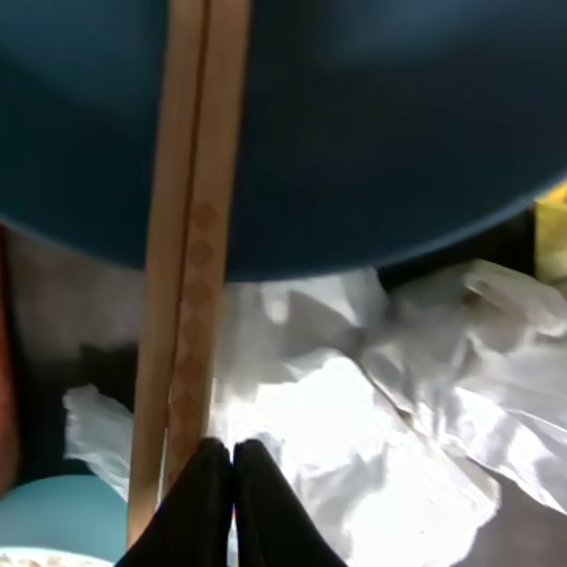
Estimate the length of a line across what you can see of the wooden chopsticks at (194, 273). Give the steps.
Physical span ~ 1.5 cm
Edges: (146, 269), (225, 276)
Span in the image = sqrt((225 - 146)**2 + (276 - 269)**2) = 79 px
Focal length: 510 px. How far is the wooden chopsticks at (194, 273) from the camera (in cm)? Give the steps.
Distance = focal length * physical span / span in the image = 510 * 1.5 / 79 = 9.7 cm
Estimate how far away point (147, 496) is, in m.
0.10
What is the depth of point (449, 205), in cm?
10.1
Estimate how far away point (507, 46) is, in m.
0.11
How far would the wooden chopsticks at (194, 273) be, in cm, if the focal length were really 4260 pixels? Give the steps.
Distance = focal length * physical span / span in the image = 4260 * 1.5 / 79 = 80.9 cm
